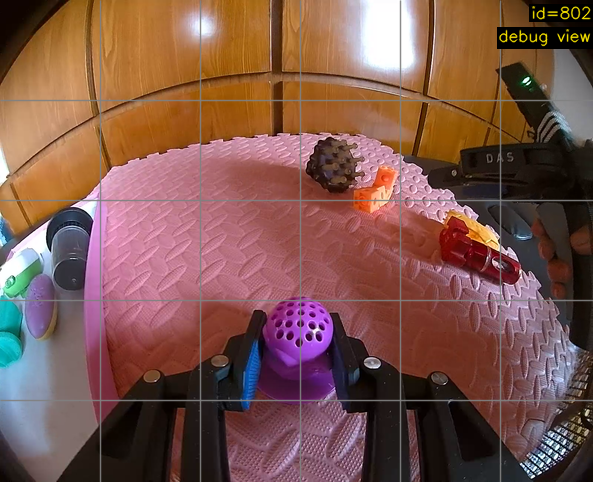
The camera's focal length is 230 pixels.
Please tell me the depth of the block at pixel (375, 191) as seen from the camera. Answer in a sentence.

Relative to the camera, the block at pixel (375, 191) sits at a depth of 8.0 inches.

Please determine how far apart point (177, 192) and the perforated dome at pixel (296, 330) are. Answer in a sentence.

The segment joining point (177, 192) and the perforated dome at pixel (296, 330) has a length of 9.4 inches.

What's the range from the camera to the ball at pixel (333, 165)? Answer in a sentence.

The estimated depth of the ball at pixel (333, 165) from the camera is 8.7 inches.

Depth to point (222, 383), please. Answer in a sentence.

Point (222, 383) appears at a camera distance of 2.6 inches.

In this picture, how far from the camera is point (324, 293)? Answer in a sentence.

The distance between the lens and point (324, 293) is 5.9 inches.

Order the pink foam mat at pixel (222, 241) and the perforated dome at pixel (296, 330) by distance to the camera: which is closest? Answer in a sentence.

Of the two, the pink foam mat at pixel (222, 241) and the perforated dome at pixel (296, 330), the one nearest the camera is the perforated dome.

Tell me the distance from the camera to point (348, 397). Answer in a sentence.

In this image, the depth of point (348, 397) is roughly 2.5 inches.

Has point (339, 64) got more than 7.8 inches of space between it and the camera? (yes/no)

Yes.

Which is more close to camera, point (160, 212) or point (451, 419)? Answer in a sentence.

Looking at point (160, 212) and point (451, 419), the camera sits closer to point (451, 419).

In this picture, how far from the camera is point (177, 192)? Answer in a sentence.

The depth at point (177, 192) is 9.6 inches.

